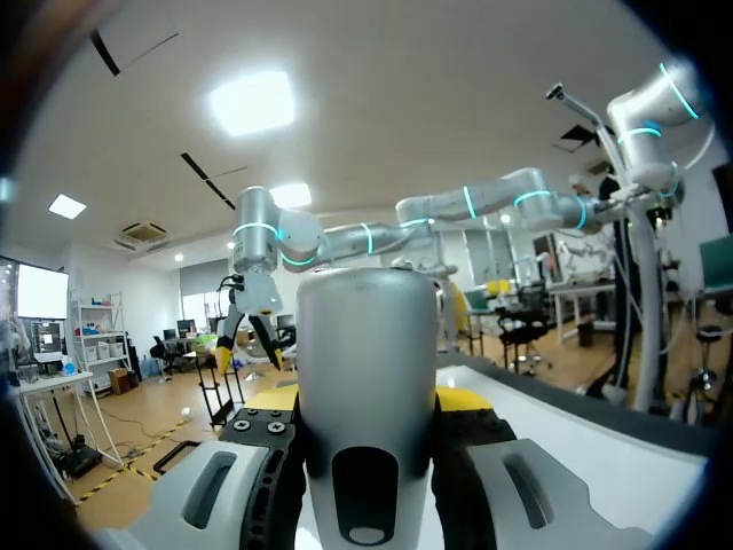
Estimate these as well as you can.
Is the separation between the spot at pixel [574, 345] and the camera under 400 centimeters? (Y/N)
Y

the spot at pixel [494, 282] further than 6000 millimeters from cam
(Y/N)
N

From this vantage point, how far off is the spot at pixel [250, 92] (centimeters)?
117.8 centimeters

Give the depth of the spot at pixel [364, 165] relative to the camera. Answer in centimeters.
277.0 centimeters

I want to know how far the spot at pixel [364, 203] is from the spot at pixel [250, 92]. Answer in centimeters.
285.5 centimeters

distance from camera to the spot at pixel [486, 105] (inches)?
67.9 inches

